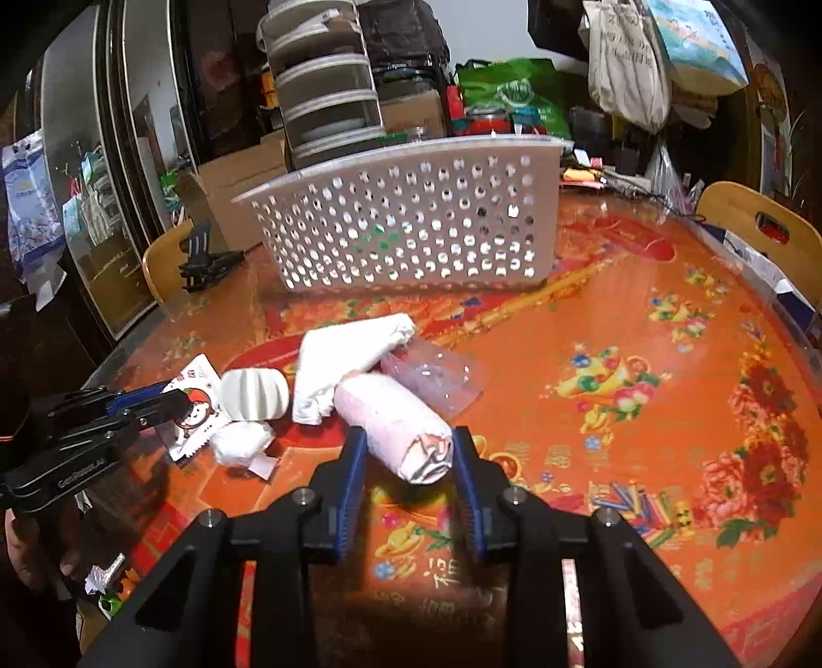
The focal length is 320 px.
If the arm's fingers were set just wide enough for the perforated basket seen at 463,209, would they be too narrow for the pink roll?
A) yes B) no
B
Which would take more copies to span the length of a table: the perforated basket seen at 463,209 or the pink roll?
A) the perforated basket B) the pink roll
B
